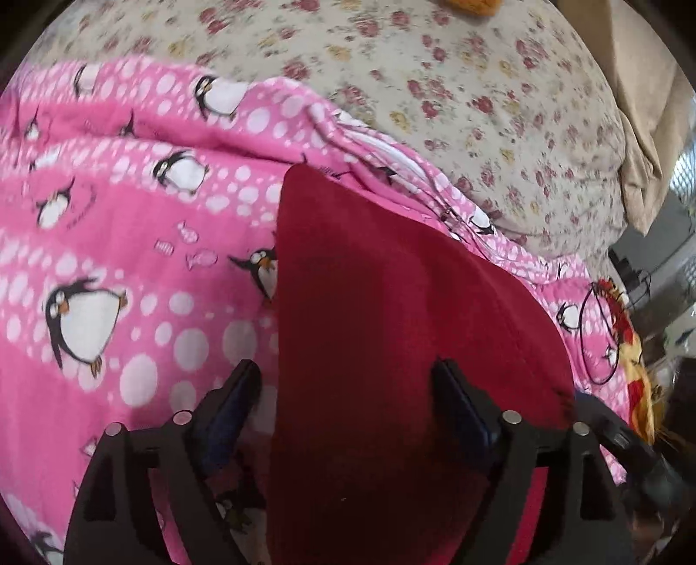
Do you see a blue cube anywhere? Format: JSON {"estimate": false}
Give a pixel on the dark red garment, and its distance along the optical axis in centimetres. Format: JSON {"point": [370, 304], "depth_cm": 12.7}
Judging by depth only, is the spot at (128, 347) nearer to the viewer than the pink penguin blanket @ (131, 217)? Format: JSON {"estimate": true}
